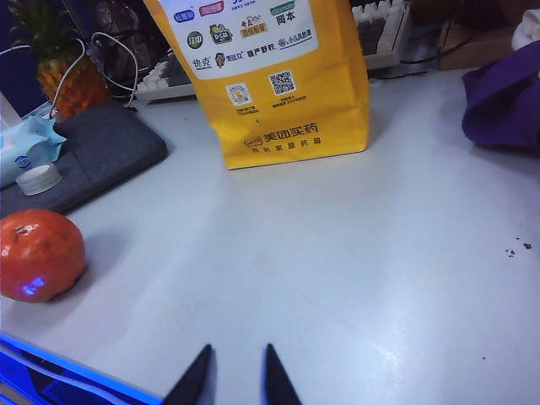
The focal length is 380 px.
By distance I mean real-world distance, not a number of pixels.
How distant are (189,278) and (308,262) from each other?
0.099 m

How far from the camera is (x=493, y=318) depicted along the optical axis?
215 mm

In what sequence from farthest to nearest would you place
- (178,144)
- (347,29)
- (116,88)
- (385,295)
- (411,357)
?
(116,88) > (178,144) > (347,29) > (385,295) > (411,357)

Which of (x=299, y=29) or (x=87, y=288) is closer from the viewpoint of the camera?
(x=299, y=29)

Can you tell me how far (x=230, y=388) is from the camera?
22.8 cm

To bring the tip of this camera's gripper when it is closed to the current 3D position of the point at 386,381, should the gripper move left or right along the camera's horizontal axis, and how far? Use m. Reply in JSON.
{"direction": "right", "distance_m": 0.068}

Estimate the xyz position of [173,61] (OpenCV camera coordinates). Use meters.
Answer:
(-0.180, -0.249, 0.684)

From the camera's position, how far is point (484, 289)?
9.06 inches

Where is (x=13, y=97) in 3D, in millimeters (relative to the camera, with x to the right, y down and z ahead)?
(-530, -210, 778)

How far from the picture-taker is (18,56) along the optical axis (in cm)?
77.2

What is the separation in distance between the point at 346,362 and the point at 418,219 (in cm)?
12.4

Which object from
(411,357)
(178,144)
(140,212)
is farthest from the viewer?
(178,144)

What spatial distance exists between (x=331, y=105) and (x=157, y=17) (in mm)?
164

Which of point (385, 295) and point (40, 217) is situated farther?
point (40, 217)

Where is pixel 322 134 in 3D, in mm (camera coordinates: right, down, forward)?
(46, -65, 372)

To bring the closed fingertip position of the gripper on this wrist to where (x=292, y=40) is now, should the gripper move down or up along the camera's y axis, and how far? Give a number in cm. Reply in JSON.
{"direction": "up", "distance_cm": 16.4}

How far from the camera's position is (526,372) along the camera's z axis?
0.189 metres

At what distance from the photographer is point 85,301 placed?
0.328 metres

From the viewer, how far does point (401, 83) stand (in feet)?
1.541

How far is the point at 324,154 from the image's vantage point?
39.0cm

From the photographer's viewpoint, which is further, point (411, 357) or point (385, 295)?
point (385, 295)

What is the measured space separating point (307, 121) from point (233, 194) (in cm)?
10.4

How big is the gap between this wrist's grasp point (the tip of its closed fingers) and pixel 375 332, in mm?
155

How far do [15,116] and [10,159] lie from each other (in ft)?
0.832

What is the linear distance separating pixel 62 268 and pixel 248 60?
0.231 metres

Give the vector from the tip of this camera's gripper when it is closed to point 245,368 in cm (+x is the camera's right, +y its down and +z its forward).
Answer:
(-0.9, 6.5, 14.0)

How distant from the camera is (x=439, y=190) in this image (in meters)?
0.307
